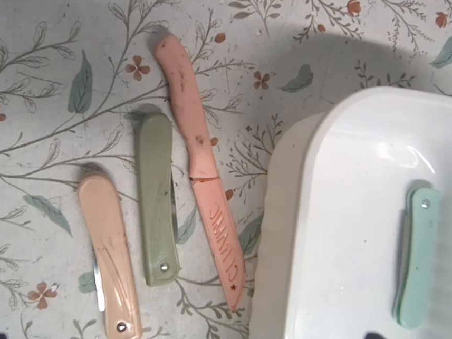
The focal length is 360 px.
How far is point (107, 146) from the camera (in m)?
0.220
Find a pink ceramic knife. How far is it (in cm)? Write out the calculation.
Position in the image: (171, 55)
Endpoints: (166, 36), (241, 299)
Span in pixels = sqrt((241 - 166)^2 + (299 - 36)^2) = 273 px
True span: about 16.7 cm
Depth = focal length * true span / span in pixels = 360 * 16.7 / 273 = 22.0 cm
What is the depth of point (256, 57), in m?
0.240
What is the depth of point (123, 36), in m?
0.220
